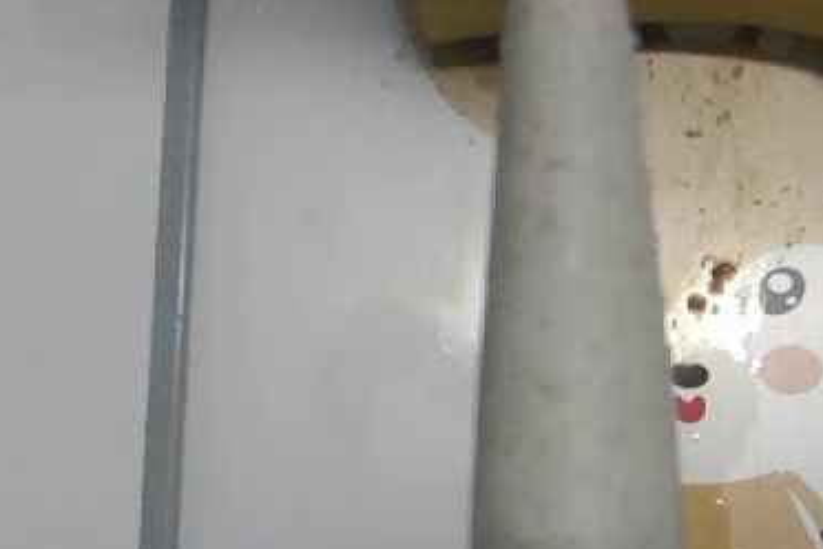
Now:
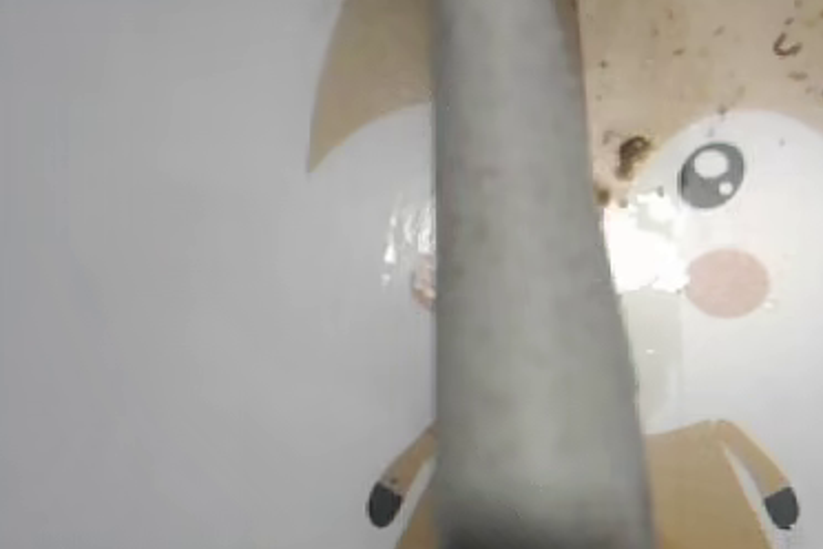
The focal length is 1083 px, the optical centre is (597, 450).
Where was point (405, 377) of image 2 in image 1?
hidden
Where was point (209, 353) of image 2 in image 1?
[411, 416]
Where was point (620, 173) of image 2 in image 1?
[713, 289]
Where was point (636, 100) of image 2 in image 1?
[725, 236]
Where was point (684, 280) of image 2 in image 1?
[759, 366]
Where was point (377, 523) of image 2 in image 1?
hidden
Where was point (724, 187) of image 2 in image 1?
[790, 299]
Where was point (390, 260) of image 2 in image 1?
hidden
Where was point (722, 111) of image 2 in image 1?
[788, 245]
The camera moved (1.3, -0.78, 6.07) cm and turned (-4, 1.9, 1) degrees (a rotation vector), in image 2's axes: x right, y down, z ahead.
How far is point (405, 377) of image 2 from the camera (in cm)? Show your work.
In image 1: hidden, so can't triangulate
Depth ~ 17.4 cm
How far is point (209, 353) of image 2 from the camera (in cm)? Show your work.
In image 1: (411, 416)
Lens distortion: small
Corrected for the turn = (411, 416) rotated by (4, -1.9, -1) degrees = (372, 343)
Disparity in x = 372 - 209 = 163 px
Pixels from centre = 372 - 597 = -225 px
Depth = (focal length * move right - pixels from centre * move ahead) / disparity = (1083 * 1.3 - (-225) * 6.07) / 163 = (1407.9 - (-1365.75)) / 163 = 2773.65 / 163 = 17.0 cm
